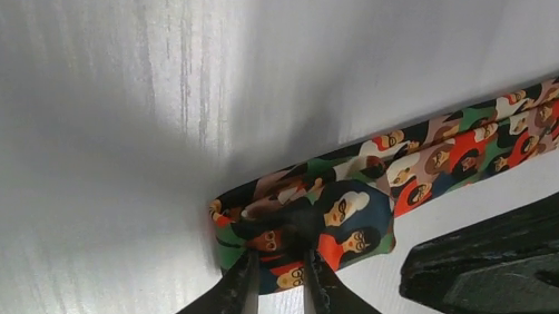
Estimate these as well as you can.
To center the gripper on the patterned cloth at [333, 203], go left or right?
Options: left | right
right

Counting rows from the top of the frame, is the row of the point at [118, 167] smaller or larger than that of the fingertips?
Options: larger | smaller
smaller

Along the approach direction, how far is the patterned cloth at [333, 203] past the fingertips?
0.012 meters

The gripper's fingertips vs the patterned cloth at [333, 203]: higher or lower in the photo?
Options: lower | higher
lower

